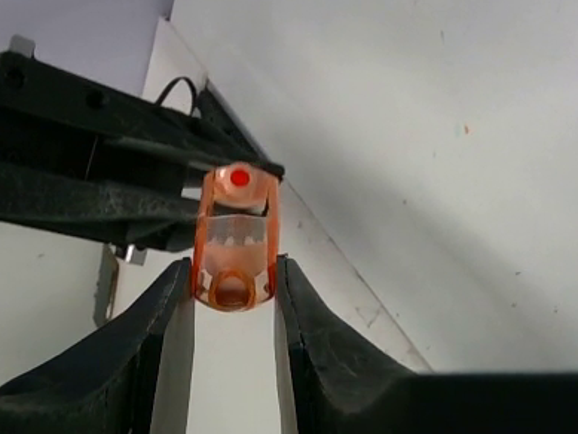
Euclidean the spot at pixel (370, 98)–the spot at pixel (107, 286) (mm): 716
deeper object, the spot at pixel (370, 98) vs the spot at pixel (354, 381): spot at pixel (370, 98)
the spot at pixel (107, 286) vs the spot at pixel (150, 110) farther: spot at pixel (107, 286)
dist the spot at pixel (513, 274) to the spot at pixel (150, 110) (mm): 221
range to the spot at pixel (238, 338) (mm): 623
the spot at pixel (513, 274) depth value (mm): 340
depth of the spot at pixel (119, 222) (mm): 272
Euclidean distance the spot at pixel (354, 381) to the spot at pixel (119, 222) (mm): 217
